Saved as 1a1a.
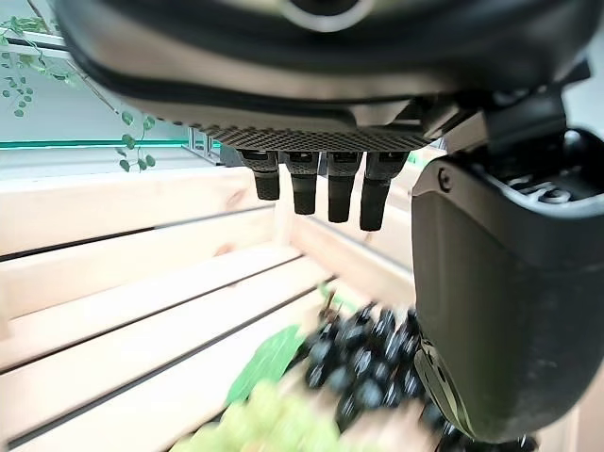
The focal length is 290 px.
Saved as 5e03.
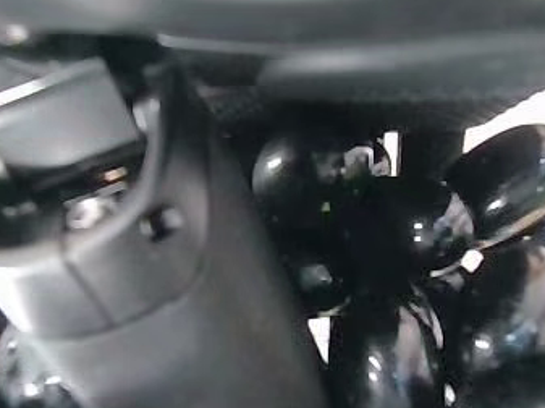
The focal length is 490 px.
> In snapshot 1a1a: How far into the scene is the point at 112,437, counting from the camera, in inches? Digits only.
7
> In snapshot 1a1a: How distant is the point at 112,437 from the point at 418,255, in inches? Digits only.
9
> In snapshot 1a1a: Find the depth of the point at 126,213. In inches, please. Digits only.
11
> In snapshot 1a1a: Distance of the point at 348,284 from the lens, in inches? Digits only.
15
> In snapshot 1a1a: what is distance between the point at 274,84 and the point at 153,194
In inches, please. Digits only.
12
